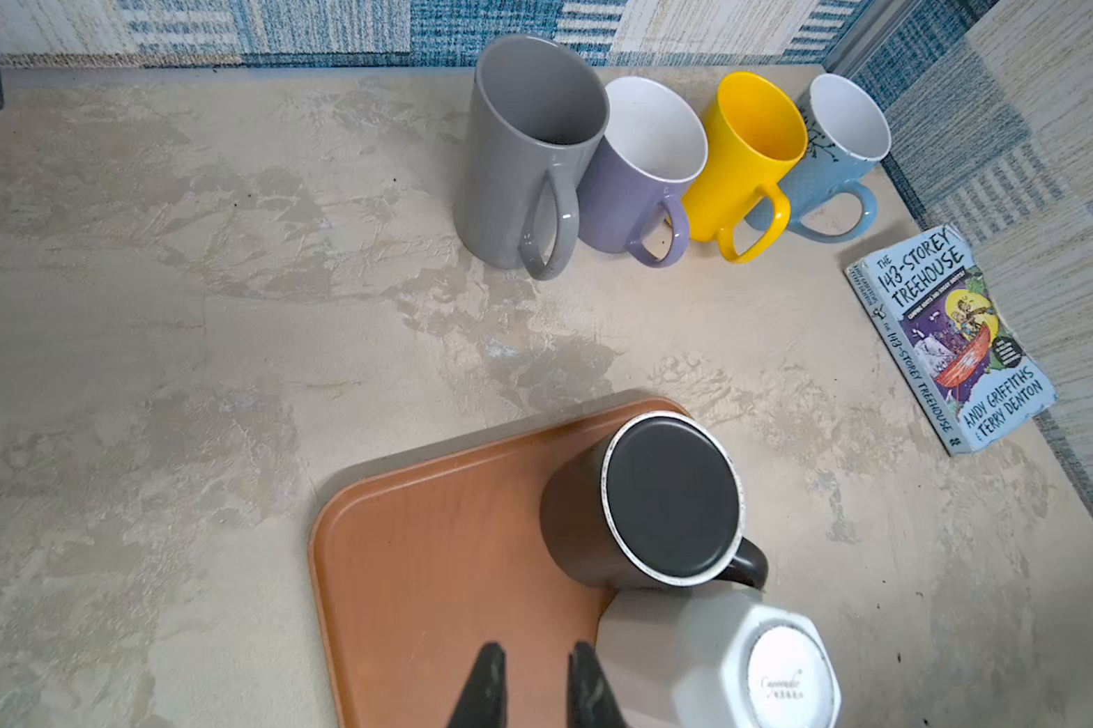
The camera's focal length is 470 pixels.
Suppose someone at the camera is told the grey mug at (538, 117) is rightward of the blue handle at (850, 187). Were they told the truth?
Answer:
no
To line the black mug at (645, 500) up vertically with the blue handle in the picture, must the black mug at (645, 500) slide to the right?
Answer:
yes
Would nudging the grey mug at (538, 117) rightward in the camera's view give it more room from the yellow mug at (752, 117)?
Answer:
no
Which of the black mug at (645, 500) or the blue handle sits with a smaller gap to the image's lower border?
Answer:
the black mug
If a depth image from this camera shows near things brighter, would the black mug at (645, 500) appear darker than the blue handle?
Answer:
no
